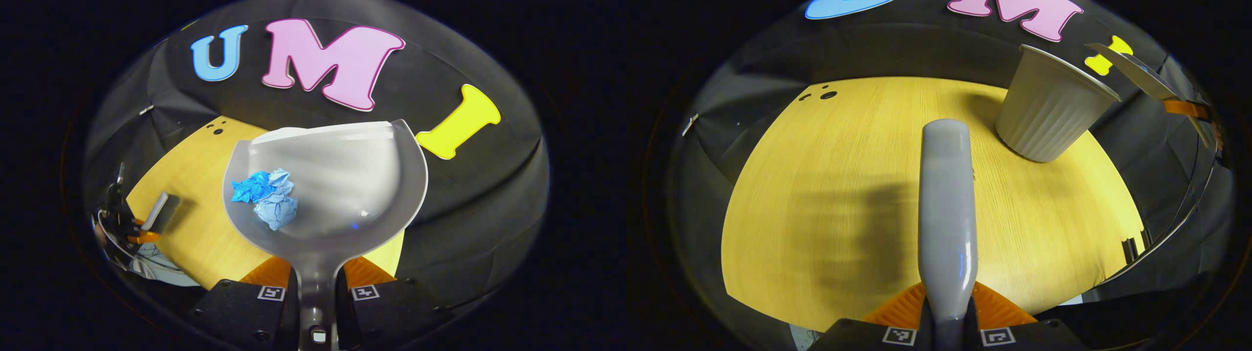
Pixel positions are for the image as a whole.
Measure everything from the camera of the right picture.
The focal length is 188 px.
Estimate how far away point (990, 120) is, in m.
0.40
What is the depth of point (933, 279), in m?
0.10
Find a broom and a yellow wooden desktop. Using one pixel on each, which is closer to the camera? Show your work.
Broom: at (947, 217), depth: about 10.8 cm
Yellow wooden desktop: at (809, 182), depth: about 24.4 cm
Depths: 10.8 < 24.4
Closer to the camera: broom
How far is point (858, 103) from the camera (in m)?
0.35
